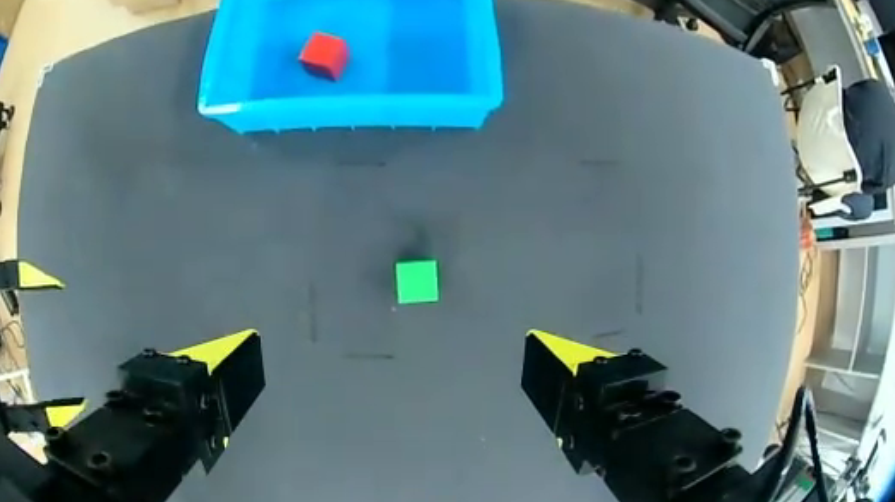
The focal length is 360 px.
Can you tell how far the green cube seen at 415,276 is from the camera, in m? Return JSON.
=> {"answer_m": 0.258}
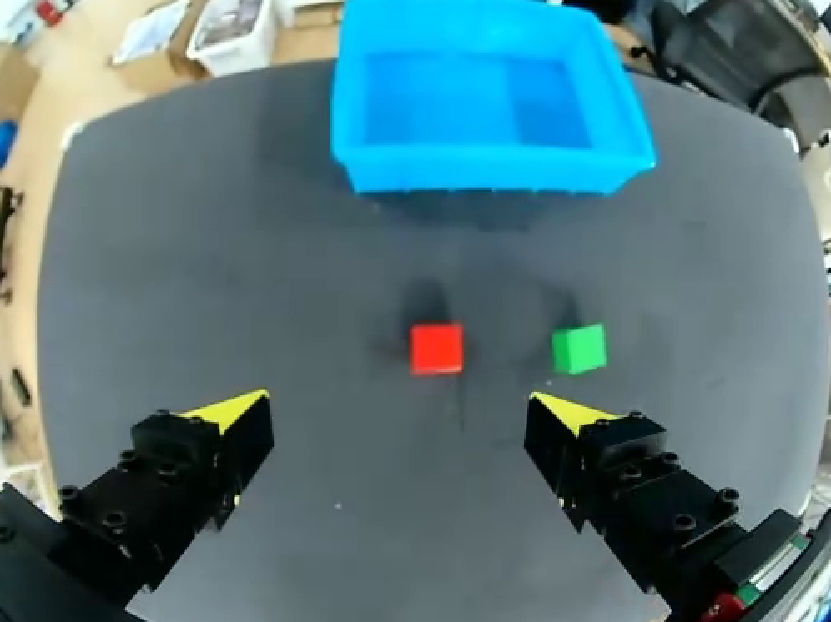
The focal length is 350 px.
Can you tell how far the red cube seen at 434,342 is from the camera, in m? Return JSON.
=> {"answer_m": 0.219}
